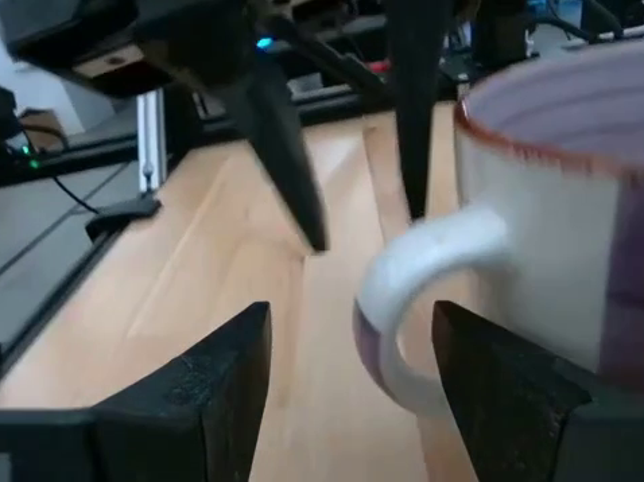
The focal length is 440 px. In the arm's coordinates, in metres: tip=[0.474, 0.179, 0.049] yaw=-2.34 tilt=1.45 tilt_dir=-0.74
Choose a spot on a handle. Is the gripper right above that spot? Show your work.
Handle: pixel (456, 241)
Going straight down, the gripper lands at: (387, 465)
Gap right in the image: about 0.023 m
Gap up in the image: about -0.010 m, ignoring height (the point only appears above the landing spot because of the viewpoint)
Image right, in the arm's axes = (cos(yaw), sin(yaw)) = (cos(-2.34), sin(-2.34)) = (-0.696, -0.718)
Image up, in the arm's axes = (-sin(yaw), cos(yaw)) = (0.718, -0.696)
Move = gap right * image right + gap up * image up = 0.023 * (-0.696, -0.718) + (-0.010) * (0.718, -0.696) = (-0.023, -0.010) m
Target = tip + move = (0.474, 0.179) + (-0.023, -0.010) = (0.451, 0.169) m
Distance to move = sqrt((-0.023)^2 + (-0.010)^2) = 0.025 m
Lined up (within 0.02 m)? 0.025 >= 0.02, so no
